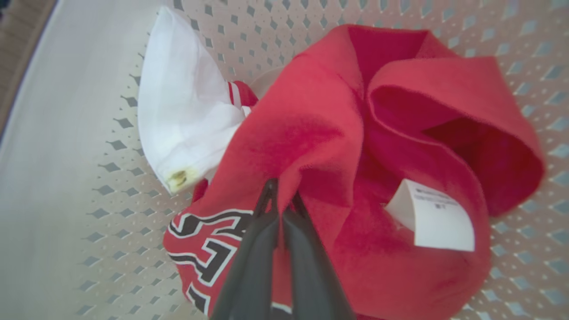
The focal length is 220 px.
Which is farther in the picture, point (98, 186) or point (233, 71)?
point (233, 71)

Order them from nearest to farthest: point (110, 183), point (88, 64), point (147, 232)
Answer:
point (88, 64) < point (110, 183) < point (147, 232)

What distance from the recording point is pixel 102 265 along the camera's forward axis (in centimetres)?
12.4

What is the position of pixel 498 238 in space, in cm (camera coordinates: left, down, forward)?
(-10.2, 4.0, 9.9)

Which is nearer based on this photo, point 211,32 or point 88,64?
point 88,64

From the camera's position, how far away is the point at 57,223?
10.3 centimetres

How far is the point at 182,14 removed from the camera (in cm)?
12.2

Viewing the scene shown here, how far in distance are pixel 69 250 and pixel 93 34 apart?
11.1 centimetres

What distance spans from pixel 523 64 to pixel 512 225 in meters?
0.071

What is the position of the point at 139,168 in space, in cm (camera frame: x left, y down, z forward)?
(9.4, 0.8, 13.9)

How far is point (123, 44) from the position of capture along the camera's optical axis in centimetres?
11.2

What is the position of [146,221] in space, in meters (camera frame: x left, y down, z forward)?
(0.096, 0.046, 0.149)

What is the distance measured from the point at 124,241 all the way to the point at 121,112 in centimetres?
8.2

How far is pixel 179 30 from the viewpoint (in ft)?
0.401

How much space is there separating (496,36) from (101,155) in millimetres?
202

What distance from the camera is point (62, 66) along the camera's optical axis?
9.3 cm

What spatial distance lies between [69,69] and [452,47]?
0.187 metres

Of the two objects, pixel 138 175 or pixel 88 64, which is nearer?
pixel 88 64

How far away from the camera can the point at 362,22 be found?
121 millimetres

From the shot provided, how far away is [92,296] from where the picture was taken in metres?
0.120

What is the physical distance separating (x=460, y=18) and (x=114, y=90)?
17.8cm

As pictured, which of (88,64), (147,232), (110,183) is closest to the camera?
(88,64)

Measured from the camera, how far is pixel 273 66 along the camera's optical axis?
0.167 m
